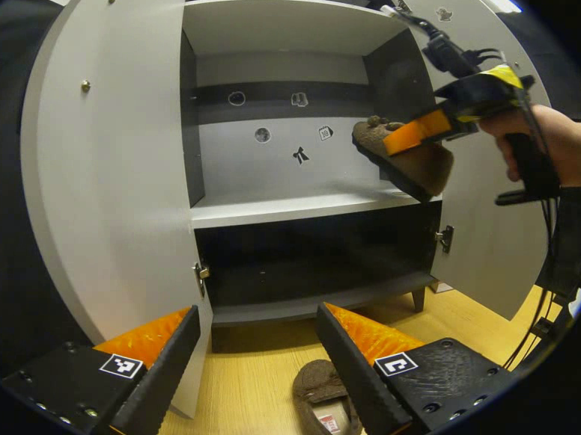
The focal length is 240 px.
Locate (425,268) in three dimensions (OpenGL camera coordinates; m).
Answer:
(0.295, -0.128, -0.451)

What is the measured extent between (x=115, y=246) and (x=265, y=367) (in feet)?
1.266

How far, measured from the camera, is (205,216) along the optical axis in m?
0.325

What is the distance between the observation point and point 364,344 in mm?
97

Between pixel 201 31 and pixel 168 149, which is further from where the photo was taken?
pixel 201 31

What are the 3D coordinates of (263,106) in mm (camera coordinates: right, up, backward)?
(-59, 307, -523)

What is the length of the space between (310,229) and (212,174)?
29.1 cm

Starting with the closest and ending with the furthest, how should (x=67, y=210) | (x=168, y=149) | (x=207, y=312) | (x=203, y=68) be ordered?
(x=67, y=210) < (x=168, y=149) < (x=207, y=312) < (x=203, y=68)

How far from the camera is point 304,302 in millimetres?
401

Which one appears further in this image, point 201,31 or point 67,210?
point 201,31

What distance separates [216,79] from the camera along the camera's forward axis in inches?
18.85

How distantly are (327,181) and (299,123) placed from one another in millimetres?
182

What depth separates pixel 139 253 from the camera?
0.514 ft

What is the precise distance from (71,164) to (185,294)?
0.213 meters

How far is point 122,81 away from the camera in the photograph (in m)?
0.117

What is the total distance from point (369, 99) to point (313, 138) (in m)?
0.224

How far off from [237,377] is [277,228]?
0.405 meters

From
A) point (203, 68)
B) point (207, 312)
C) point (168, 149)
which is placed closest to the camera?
point (168, 149)

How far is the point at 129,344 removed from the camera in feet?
0.268

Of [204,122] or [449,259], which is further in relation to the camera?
[204,122]

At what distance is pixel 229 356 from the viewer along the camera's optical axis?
384 mm

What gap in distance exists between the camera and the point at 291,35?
15.98 inches

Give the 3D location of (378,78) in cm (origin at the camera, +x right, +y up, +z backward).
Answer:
(25.0, 41.5, -51.2)
